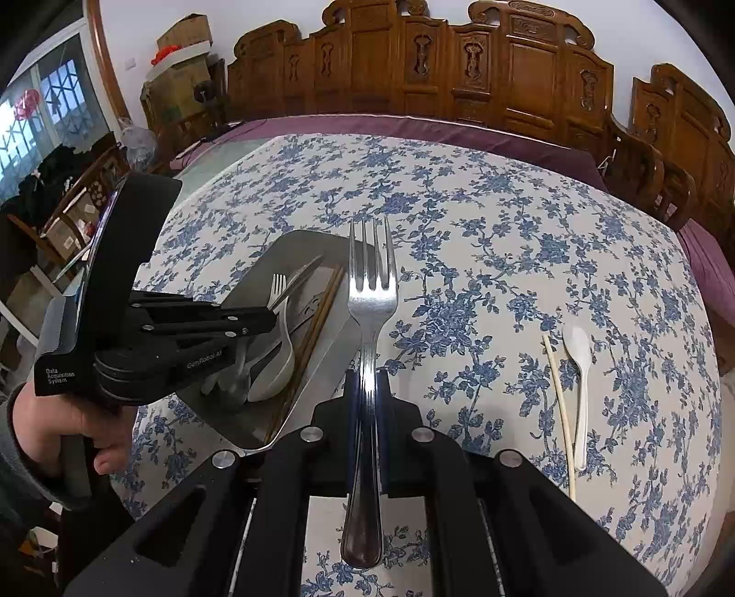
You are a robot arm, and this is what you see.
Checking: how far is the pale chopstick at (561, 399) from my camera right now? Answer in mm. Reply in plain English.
Somewhere near 199 mm.
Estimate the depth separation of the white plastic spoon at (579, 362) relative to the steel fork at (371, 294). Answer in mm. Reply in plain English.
About 58 mm.
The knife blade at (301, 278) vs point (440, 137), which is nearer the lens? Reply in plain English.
Going with the knife blade at (301, 278).
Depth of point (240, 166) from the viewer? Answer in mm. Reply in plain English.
I'd estimate 579 mm.
